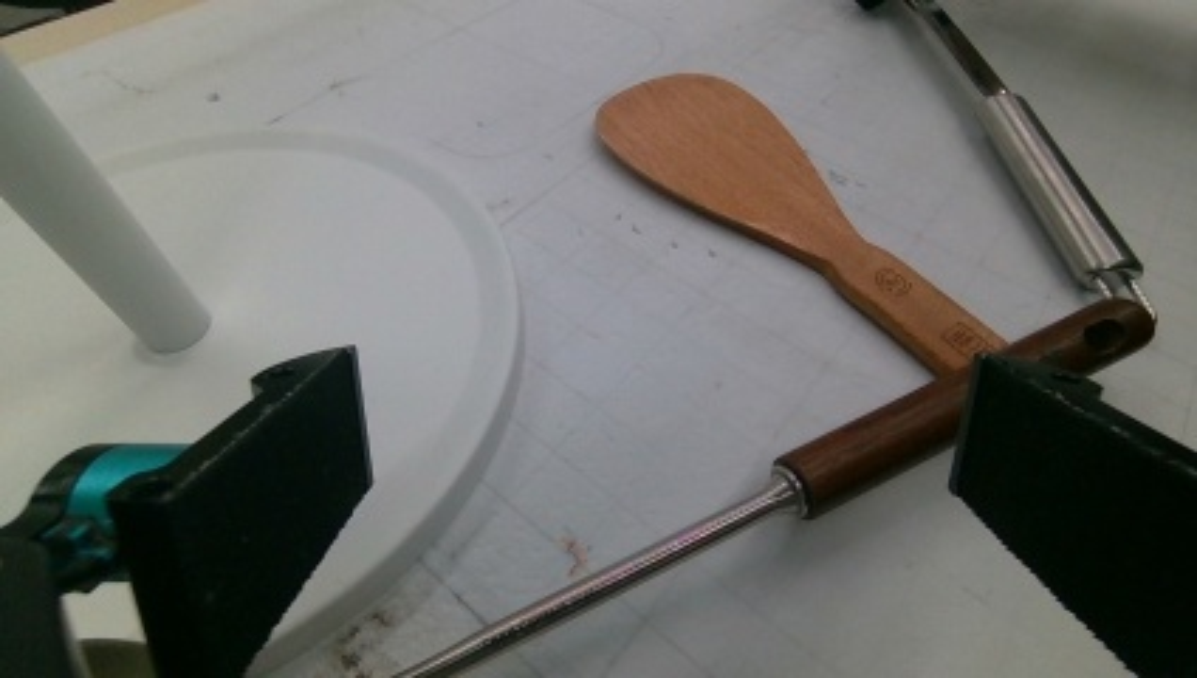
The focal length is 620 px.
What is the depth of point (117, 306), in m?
0.166
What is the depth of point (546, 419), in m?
0.183
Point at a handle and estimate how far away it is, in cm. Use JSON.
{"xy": [879, 283], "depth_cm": 20.7}
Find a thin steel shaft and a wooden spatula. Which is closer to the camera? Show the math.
Thin steel shaft: pixel (633, 572), depth ≈ 14.5 cm
Wooden spatula: pixel (687, 128), depth ≈ 26.3 cm
Compare the depths: 14.5 < 26.3
Closer to the camera: thin steel shaft
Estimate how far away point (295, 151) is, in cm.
24.2
